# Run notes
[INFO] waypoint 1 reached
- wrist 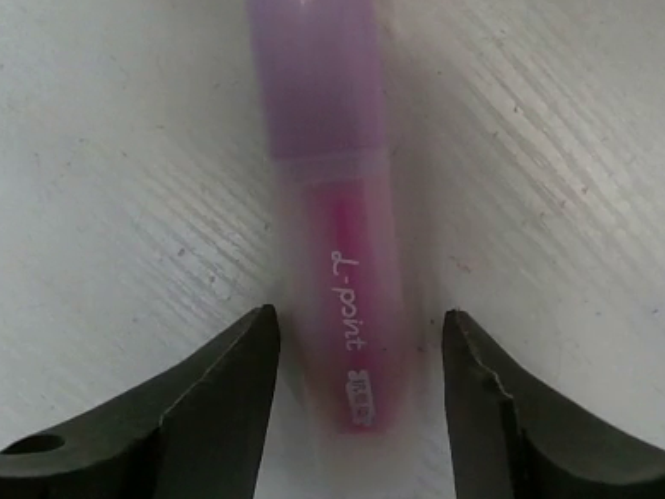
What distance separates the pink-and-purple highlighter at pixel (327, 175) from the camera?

13 centimeters

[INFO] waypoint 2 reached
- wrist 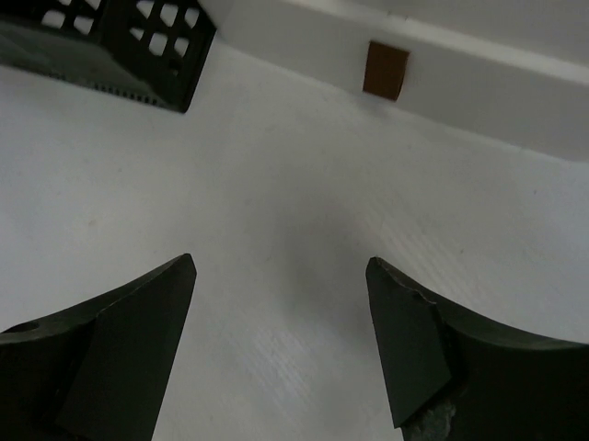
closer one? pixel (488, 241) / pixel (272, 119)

Pixel (488, 241)

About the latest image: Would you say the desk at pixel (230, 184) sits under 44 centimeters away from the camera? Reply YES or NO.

YES

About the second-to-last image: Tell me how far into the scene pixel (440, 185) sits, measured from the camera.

14 centimeters

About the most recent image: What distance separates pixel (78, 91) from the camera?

28 centimeters

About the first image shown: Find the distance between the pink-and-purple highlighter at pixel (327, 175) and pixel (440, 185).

3 centimeters

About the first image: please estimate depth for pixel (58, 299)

15 centimeters

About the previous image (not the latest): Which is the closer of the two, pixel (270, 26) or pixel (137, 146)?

Pixel (270, 26)

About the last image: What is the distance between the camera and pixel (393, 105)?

23 centimeters

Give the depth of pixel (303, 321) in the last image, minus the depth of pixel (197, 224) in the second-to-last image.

8 centimeters

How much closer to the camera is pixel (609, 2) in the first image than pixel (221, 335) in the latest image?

11 centimeters

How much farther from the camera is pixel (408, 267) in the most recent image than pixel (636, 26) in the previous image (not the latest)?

9 centimeters

